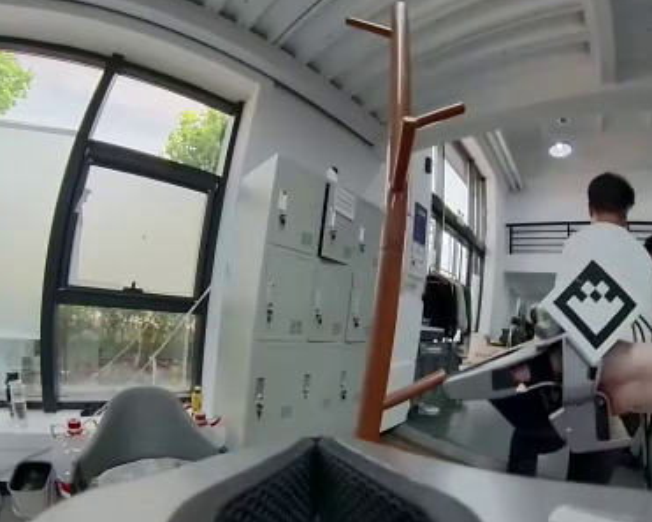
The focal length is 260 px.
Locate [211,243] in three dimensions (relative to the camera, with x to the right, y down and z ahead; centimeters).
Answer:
(-76.9, -13.5, 172.9)

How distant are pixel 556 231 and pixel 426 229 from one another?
225.33 inches

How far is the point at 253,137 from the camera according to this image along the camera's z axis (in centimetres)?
173.2

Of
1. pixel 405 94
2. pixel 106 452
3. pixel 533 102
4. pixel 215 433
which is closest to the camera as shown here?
pixel 405 94

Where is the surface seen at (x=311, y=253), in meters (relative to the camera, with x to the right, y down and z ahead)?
(-0.073, -0.038, 1.384)

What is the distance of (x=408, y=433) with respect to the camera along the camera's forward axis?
179.7cm

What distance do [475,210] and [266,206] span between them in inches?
245.22

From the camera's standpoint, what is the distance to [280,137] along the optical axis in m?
1.884

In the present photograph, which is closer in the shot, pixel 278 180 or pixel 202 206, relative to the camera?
pixel 278 180

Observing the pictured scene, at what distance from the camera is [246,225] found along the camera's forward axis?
1.368 m

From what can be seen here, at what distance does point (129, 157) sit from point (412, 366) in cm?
246.9

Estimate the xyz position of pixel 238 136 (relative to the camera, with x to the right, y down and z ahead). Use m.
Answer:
(-0.630, -0.931, 1.862)

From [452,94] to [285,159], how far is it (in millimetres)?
1731

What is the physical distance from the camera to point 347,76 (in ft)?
6.702

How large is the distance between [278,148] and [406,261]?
1.805m

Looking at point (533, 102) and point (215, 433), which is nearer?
point (215, 433)

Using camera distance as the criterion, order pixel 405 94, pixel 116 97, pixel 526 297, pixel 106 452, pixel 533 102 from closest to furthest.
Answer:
pixel 405 94 → pixel 106 452 → pixel 116 97 → pixel 533 102 → pixel 526 297

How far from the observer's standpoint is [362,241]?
1.669 meters

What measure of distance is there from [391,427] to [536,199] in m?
7.933

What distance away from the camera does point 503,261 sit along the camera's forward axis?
669.2 cm

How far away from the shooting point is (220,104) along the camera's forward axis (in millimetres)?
1874

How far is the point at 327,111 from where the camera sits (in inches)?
83.34

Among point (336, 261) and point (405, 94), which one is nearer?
point (405, 94)
